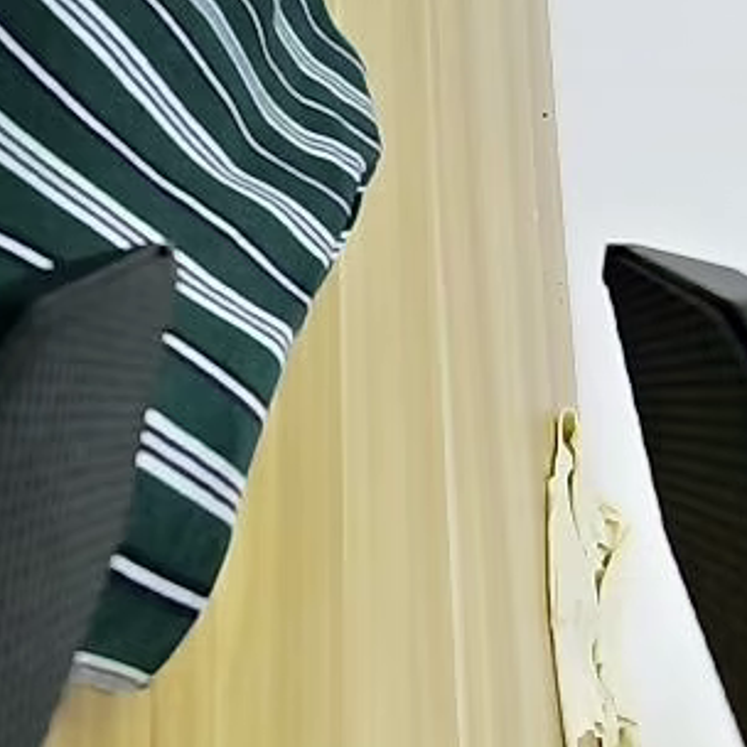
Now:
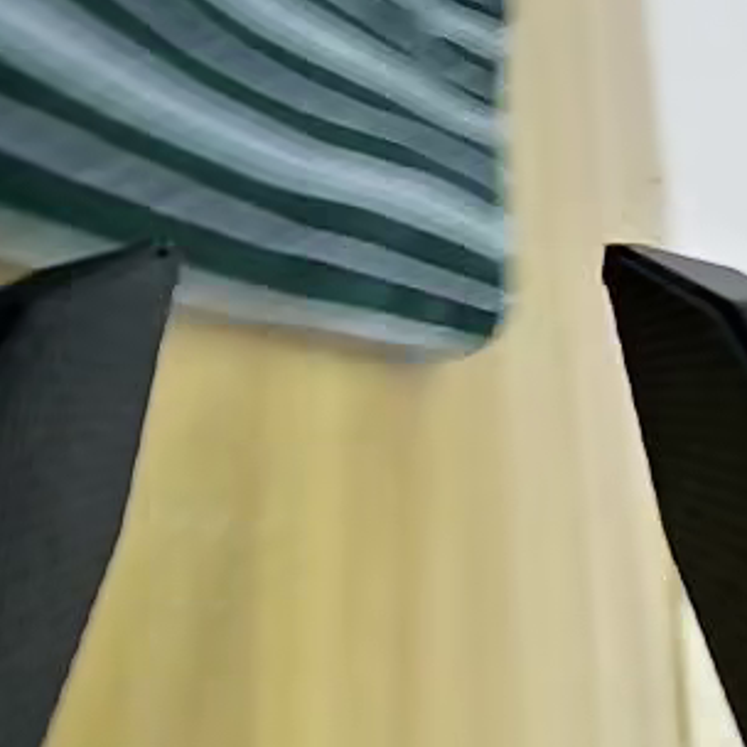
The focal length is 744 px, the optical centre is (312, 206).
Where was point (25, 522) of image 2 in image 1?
on the gripper
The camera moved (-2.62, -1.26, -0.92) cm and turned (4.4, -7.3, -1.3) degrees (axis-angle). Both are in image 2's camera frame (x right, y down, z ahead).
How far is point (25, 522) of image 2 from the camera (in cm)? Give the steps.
In image 1: it moves with the camera, so can't triangulate
Depth by eye ≈ 6.5 cm
